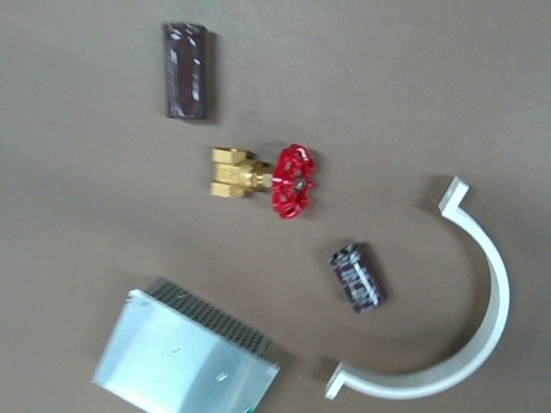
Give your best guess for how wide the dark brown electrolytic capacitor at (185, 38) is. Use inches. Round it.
1 inch
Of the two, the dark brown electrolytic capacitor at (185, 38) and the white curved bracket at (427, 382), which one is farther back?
the white curved bracket
